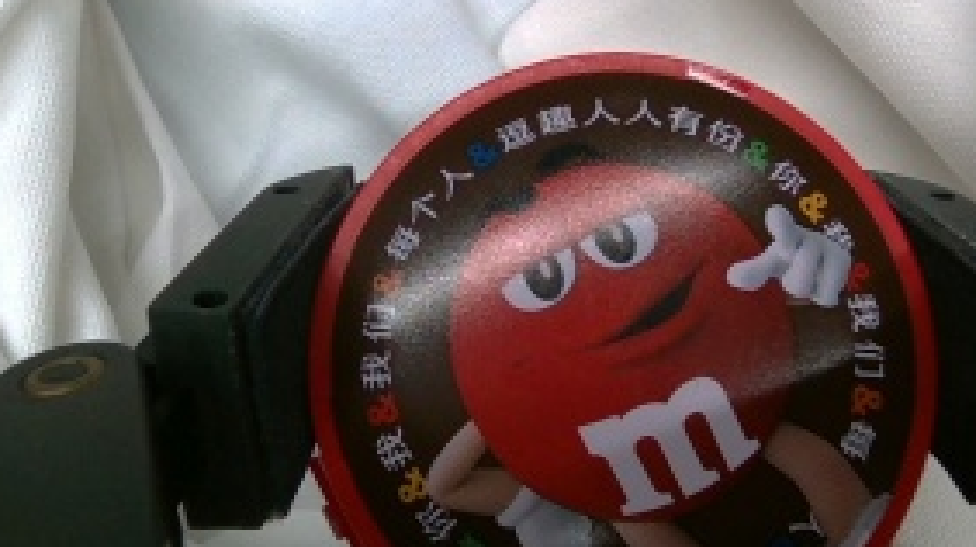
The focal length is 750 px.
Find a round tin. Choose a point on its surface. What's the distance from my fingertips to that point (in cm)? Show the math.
Where the fingertips would meet: pixel (625, 264), depth ≈ 11.2 cm
Round tin: pixel (621, 358), depth ≈ 8.0 cm
Ahead = object depth - fingertip depth = 8.0 - 11.2 = -3.2 cm
Right of the fingertips ≈ -0.4 cm
Down from the fingertips ≈ 0.8 cm
Total distance = √(ahead² + right² + down²) = √((-3.2)² + (-0.4)² + 0.8²) = 3.3 cm
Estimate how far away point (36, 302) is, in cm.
12.2
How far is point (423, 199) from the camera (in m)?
0.083
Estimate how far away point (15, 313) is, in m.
0.120
